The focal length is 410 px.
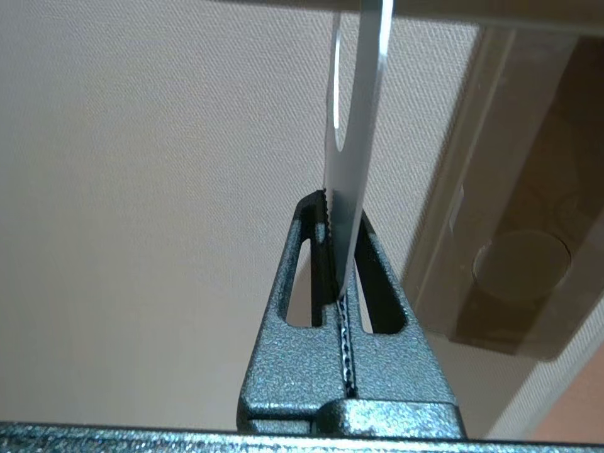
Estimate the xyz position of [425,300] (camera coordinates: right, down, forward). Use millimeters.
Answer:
(54, 33, 182)

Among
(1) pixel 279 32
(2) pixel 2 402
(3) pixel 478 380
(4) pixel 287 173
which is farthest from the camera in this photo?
(2) pixel 2 402

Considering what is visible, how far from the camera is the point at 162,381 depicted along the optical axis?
0.942 ft

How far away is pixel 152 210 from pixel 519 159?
162mm

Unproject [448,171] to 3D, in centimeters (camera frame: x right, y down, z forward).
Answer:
(5.6, -2.1, 15.6)

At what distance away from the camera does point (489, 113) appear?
134mm

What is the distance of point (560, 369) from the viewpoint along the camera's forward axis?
0.207 metres

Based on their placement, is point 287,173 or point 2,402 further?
point 2,402

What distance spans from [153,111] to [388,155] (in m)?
0.101

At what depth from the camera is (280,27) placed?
0.475ft

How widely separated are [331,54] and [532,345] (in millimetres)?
152

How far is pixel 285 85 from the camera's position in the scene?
156mm

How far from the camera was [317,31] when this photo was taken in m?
0.143

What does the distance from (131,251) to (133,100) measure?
0.286 ft

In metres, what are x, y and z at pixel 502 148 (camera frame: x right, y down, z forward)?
(0.067, -0.026, 0.139)

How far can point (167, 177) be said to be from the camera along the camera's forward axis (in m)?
0.190

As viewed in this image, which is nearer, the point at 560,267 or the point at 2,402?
the point at 560,267

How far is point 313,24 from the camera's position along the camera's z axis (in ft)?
0.467

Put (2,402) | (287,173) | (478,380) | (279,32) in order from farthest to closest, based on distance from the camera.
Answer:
(2,402), (478,380), (287,173), (279,32)

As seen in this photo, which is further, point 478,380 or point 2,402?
point 2,402

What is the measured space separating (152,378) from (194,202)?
6.41 inches

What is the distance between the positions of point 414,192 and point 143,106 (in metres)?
0.121

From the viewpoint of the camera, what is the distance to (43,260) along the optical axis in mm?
241
